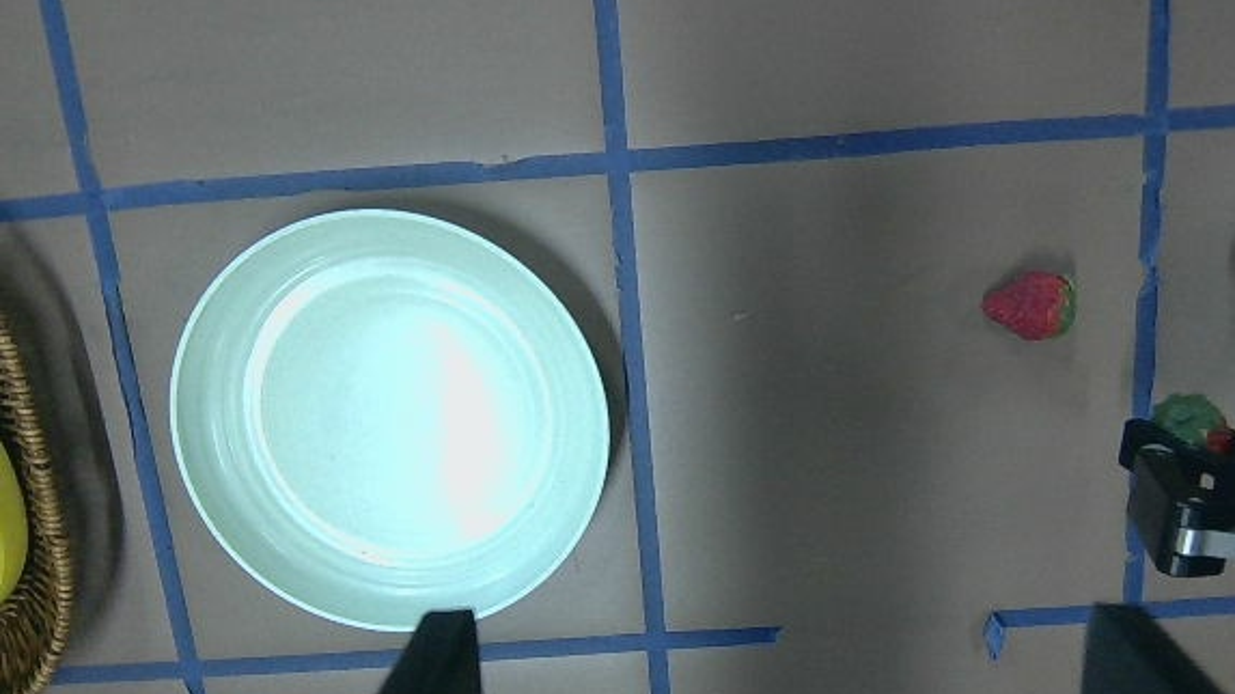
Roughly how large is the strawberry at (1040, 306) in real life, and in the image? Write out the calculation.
True size ≈ 3.8 cm
Opposite edges: (983, 306), (1074, 306)
Size in the image = 1074 - 983 = 91 px
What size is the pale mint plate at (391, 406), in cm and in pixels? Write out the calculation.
True size ≈ 19.7 cm
Opposite edges: (189, 321), (588, 520)
Size in the image = √((588 - 189)² + (520 - 321)²) = 446 px
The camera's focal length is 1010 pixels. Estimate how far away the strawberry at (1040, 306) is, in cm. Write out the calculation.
Distance = focal length · true size / size in the image = 1010 · 3.8 / 91 = 42.2 cm
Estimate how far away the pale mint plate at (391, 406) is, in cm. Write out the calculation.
Distance = focal length · true size / size in the image = 1010 · 19.7 / 446 = 44.6 cm
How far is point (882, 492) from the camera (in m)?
0.49
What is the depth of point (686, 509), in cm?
48.8
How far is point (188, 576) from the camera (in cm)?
49.6
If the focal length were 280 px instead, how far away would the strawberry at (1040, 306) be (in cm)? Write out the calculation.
Distance = focal length · true size / size in the image = 280 · 3.8 / 91 = 11.7 cm
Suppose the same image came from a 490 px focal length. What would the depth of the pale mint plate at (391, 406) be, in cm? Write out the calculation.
Distance = focal length · true size / size in the image = 490 · 19.7 / 446 = 21.6 cm
